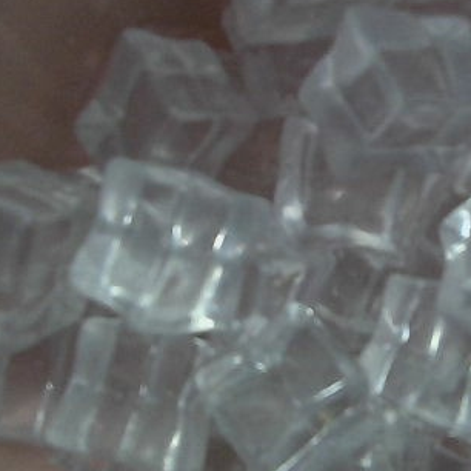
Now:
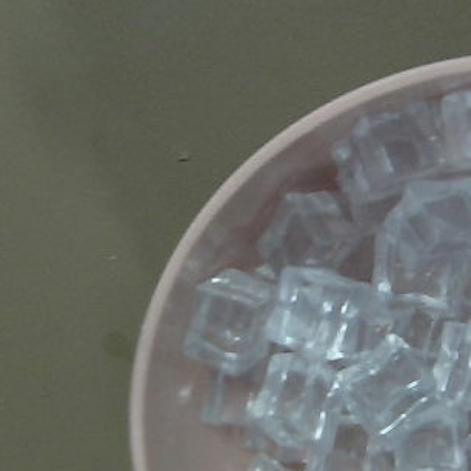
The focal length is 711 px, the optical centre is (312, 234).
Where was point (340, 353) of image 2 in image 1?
[209, 319]
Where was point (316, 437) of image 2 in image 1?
[165, 459]
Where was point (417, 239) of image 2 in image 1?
[356, 122]
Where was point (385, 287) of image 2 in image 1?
[294, 212]
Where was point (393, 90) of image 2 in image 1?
out of view
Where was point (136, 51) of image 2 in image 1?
out of view
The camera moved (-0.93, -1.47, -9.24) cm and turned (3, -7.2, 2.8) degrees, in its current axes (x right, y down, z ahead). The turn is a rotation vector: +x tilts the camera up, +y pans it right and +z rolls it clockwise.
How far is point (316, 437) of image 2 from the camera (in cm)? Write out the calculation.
In image 1: (165, 459)
Lens distortion: small
With the camera's turn undone = (165, 459) rotated by (-3, 7.2, -2.8) degrees = (266, 501)
Disparity in y = 501 - 437 = 64 px
Pixels from centre = 501 - 234 = 267 px
Depth = (focal length * move down - pixels from centre * move ahead) / disparity = (711 * (-1.47) - 267 * (-9.24)) / 64 = (-1045.17 - (-2467.08)) / 64 = 1421.91 / 64 = 22.2 cm
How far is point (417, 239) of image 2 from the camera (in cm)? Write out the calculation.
In image 1: (356, 122)
Lens distortion: small
With the camera's turn undone = (356, 122) rotated by (-3, 7.2, -2.8) degrees = (442, 154)
Disparity in y = 154 - 239 = -85 px
Pixels from centre = 154 - 234 = -80 px
Depth = (focal length * move down - pixels from centre * move ahead) / disparity = (711 * (-1.47) - (-80) * (-9.24)) / (-85) = (-1045.17 - 739.2) / (-85) = -1784.37 / (-85) = 21.0 cm
